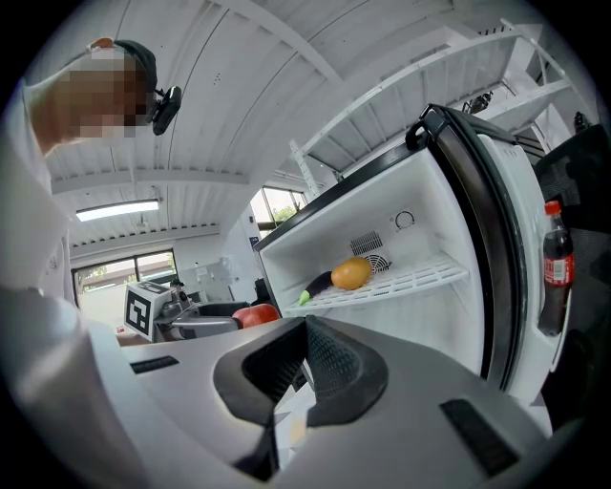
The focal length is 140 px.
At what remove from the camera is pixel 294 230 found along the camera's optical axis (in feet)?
0.879

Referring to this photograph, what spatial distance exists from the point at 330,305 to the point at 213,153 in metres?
2.209

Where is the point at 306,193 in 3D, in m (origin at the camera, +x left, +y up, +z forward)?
(-0.017, 2.128, 5.758)

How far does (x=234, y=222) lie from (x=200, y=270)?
129.1 cm

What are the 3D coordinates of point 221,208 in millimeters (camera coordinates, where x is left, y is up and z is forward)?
(1845, 781, 2799)

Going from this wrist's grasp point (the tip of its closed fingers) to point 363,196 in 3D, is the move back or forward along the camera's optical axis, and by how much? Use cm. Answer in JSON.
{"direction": "forward", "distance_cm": 9.7}

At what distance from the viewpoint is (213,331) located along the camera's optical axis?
148mm

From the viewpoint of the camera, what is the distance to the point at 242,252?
3579 millimetres

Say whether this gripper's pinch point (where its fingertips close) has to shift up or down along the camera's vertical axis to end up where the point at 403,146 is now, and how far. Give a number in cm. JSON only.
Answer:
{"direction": "up", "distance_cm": 17.4}

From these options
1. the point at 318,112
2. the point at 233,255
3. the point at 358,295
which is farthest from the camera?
the point at 233,255

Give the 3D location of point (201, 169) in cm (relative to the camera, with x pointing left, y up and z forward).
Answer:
(149.6, 107.8, 165.8)

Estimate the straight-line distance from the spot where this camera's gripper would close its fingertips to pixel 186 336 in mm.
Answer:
168

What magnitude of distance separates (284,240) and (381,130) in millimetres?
1162

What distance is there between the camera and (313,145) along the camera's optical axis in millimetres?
812

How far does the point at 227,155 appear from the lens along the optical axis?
1650 millimetres

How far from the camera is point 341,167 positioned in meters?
1.220

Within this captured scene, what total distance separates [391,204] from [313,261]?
0.285 m

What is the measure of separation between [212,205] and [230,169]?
40.97 inches

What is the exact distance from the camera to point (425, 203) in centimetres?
23.6

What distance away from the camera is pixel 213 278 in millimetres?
2664

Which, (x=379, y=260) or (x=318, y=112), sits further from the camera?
(x=318, y=112)

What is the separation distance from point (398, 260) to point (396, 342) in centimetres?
32.8

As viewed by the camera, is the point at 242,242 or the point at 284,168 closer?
the point at 242,242

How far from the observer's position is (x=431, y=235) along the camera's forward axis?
0.269m

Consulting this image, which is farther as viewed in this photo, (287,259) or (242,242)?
(242,242)

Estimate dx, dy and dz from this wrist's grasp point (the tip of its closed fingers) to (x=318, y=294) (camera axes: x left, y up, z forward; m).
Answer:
(-0.036, -0.071, 0.240)

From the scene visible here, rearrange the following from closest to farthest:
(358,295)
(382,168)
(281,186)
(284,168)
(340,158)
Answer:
(382,168)
(358,295)
(340,158)
(284,168)
(281,186)
